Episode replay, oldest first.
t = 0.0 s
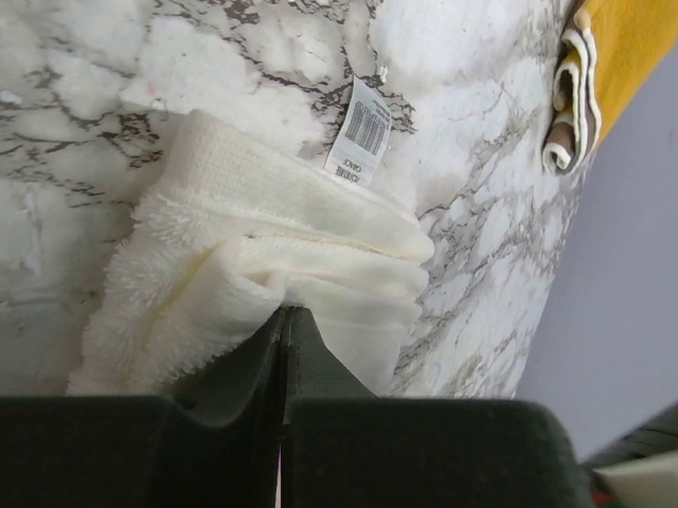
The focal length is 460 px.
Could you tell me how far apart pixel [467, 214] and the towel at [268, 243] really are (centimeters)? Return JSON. {"value_cm": 18.6}
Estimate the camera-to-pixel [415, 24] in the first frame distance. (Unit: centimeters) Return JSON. {"value_cm": 17.2}
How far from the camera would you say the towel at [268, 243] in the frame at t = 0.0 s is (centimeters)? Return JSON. {"value_cm": 12.5}
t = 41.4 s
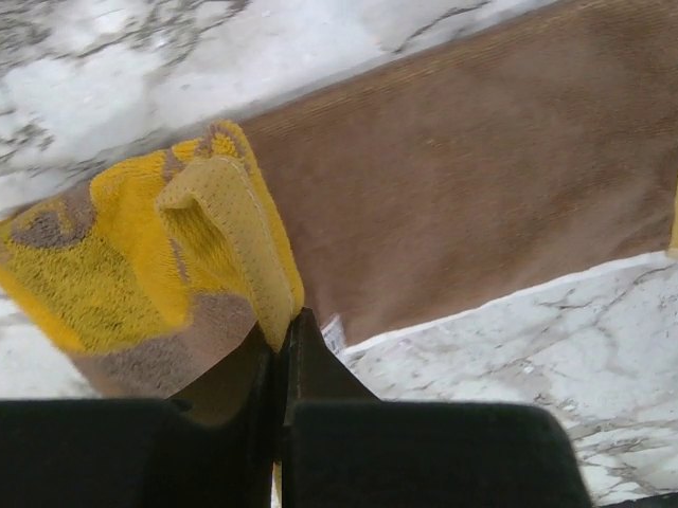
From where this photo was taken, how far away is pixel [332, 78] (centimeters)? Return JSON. {"value_cm": 18.5}
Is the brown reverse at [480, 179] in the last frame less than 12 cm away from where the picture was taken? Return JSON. {"value": false}
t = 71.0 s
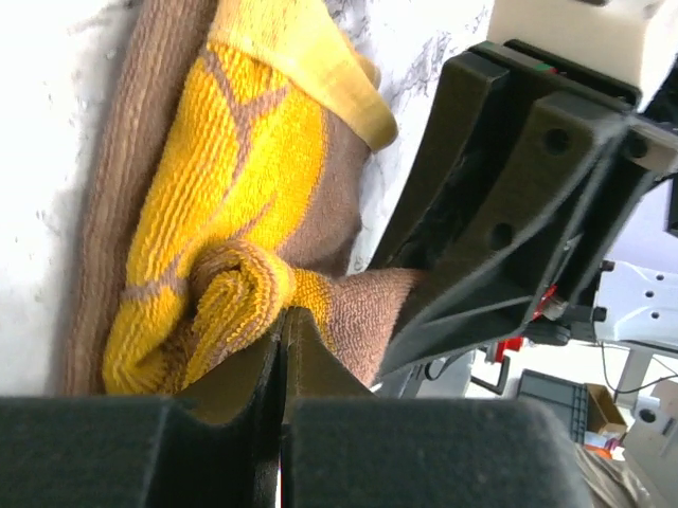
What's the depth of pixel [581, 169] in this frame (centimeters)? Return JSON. {"value_cm": 13.7}
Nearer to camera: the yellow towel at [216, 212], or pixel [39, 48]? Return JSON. {"value": "pixel [39, 48]"}
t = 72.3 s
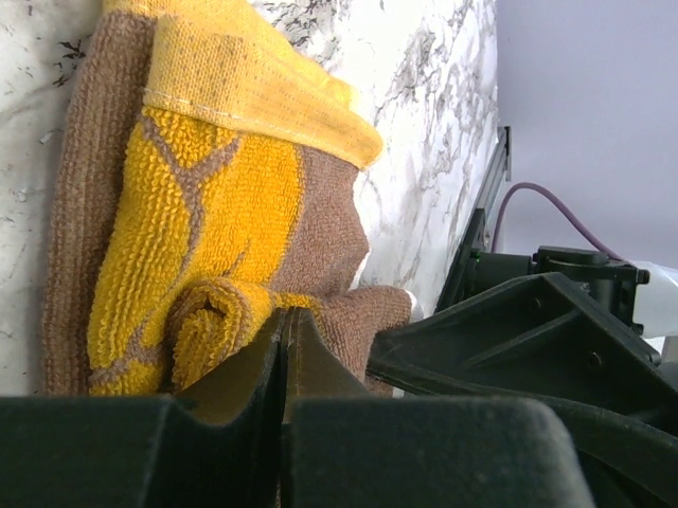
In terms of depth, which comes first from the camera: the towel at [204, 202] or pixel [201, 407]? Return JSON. {"value": "pixel [201, 407]"}
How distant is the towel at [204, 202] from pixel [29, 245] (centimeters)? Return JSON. {"value_cm": 3.5}
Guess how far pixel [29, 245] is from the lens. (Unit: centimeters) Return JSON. {"value_cm": 8.7}
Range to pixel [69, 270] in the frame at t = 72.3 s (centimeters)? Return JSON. {"value_cm": 8.9}
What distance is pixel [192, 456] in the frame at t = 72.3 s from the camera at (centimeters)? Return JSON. {"value_cm": 3.9}
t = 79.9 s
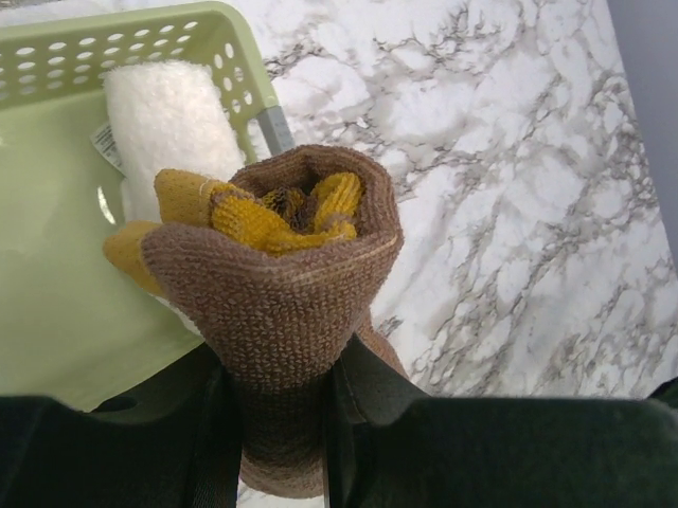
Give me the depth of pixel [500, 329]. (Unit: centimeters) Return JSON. {"value_cm": 51.7}
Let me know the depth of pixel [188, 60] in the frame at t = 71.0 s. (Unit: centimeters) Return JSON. {"value_cm": 10.1}
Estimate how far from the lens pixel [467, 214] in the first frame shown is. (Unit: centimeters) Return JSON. {"value_cm": 28.2}
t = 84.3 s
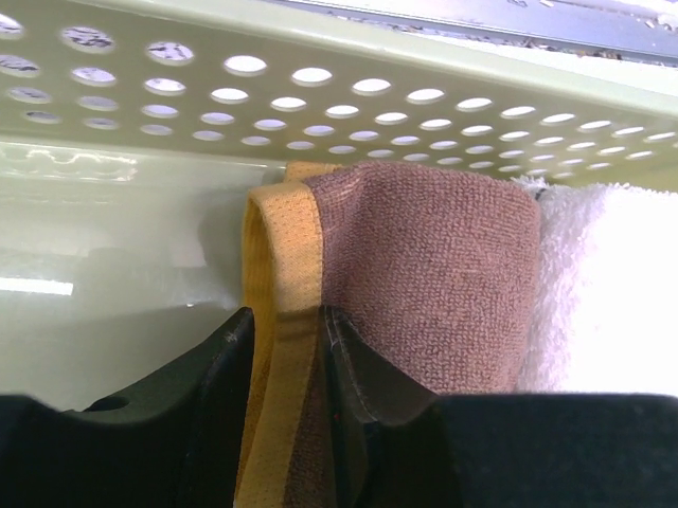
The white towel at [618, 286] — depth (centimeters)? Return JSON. {"value_cm": 14.3}
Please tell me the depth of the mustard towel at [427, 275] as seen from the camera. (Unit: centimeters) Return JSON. {"value_cm": 12.6}
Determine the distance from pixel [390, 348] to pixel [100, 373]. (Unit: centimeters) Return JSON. {"value_cm": 9.2}
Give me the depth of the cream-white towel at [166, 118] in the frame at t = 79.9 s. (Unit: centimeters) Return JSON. {"value_cm": 24.9}
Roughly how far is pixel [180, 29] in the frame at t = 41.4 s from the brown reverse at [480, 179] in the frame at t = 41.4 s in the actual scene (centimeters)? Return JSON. {"value_cm": 14.0}
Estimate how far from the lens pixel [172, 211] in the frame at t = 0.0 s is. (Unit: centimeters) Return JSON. {"value_cm": 10.1}
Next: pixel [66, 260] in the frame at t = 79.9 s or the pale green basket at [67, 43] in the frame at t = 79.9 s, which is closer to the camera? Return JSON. {"value": "pale green basket at [67, 43] in the frame at t = 79.9 s"}
